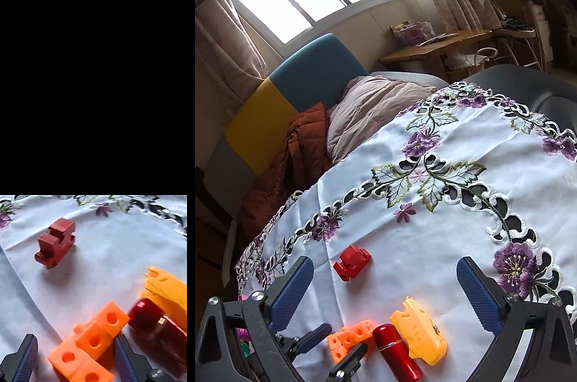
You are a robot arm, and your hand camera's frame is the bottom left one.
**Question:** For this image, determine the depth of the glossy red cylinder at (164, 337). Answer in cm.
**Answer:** Somewhere near 11.3 cm.

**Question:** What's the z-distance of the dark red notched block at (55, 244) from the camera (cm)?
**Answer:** Around 14.4 cm.

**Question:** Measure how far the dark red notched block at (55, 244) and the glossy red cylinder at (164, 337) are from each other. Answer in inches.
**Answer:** That's roughly 4.3 in.

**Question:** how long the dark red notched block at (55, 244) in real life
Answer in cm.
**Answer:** Probably 4.7 cm.

